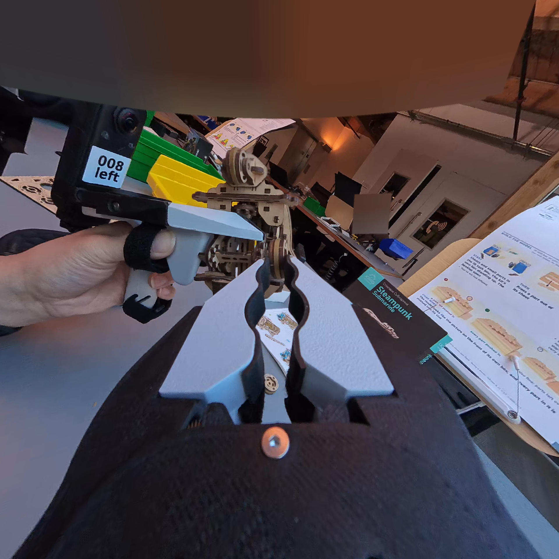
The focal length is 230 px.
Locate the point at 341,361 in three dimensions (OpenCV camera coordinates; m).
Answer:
(0.019, 0.025, 0.072)

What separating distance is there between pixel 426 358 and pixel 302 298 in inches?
16.47

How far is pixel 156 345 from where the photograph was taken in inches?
3.09

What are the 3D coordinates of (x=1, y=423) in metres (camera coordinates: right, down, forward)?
(-0.203, 0.106, 0.172)

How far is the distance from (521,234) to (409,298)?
233 mm

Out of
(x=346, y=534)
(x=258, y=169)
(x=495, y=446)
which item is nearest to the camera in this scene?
(x=346, y=534)

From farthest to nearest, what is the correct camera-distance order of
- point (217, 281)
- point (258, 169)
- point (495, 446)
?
point (495, 446) → point (217, 281) → point (258, 169)

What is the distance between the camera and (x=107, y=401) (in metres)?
0.062

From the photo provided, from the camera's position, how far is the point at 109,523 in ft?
0.131

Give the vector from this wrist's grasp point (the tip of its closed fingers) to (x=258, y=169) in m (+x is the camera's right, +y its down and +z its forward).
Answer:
(-0.012, -0.060, 0.003)

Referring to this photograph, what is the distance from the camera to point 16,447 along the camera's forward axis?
16.7cm

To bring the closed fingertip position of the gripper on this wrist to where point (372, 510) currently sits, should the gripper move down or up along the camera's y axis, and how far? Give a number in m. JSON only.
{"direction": "down", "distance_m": 0.054}

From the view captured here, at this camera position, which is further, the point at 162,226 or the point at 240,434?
the point at 162,226

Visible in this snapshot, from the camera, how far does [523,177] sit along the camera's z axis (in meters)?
3.464

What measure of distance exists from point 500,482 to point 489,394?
235mm

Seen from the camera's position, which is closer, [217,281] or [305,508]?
[305,508]

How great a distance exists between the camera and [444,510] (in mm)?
41

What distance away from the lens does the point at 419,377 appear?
68 mm

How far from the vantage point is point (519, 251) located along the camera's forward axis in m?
0.443

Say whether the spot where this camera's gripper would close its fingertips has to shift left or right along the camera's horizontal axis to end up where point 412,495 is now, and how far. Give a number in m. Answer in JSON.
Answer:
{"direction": "right", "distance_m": 0.026}

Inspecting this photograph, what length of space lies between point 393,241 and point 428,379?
99.27 inches

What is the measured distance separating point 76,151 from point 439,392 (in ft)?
0.882

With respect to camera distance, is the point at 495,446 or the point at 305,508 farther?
the point at 495,446

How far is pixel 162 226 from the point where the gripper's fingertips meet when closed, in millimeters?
90

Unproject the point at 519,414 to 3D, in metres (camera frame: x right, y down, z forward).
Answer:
(0.373, 0.209, 0.364)

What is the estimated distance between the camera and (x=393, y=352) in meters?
0.075

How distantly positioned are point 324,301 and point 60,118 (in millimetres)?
982
